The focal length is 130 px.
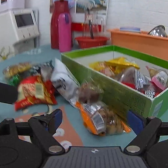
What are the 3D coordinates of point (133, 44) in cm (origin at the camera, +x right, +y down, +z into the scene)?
(19.0, -15.4, 46.8)

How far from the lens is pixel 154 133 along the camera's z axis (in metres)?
0.07

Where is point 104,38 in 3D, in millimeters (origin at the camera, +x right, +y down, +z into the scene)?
(115, -259, 708)

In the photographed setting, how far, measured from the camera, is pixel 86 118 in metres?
0.18

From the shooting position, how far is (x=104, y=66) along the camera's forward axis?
0.33 meters

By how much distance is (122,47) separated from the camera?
1.388 feet

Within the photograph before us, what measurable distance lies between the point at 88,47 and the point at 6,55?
0.54m

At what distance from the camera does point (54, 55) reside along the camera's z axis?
1.969 feet

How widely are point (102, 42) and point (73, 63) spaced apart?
0.39m

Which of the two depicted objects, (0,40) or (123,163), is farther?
(0,40)

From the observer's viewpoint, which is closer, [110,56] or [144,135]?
[144,135]

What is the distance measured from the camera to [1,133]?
0.07m

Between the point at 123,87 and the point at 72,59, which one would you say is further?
the point at 72,59

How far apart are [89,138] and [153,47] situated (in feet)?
1.38

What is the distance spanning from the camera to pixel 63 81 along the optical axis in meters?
0.24

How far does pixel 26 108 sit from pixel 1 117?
57 mm

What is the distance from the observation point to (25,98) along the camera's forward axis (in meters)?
0.25

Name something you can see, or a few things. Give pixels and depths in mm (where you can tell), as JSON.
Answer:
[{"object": "orange-and-clear pack", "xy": [103, 119]}, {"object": "white pack", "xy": [62, 80], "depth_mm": 237}, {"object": "green box", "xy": [130, 97], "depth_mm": 183}, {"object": "red pack", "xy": [34, 92], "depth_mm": 256}]
